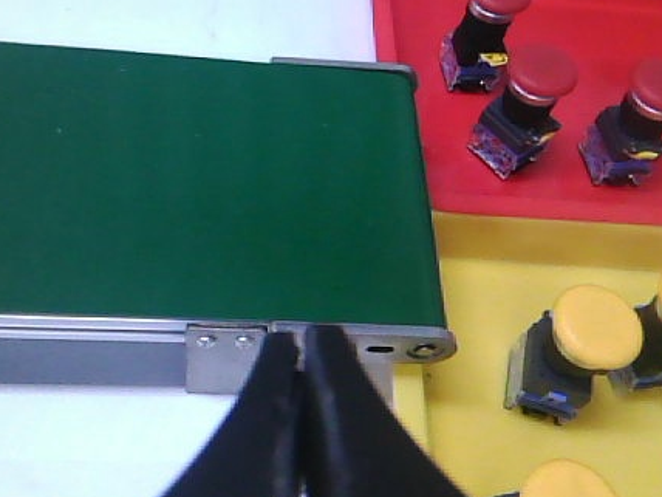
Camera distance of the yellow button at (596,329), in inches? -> ~12.5 in
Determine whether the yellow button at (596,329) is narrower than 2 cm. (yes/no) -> no
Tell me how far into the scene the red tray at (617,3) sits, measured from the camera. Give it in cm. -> ~56.9 cm
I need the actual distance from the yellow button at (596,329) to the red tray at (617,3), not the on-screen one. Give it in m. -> ~0.336 m
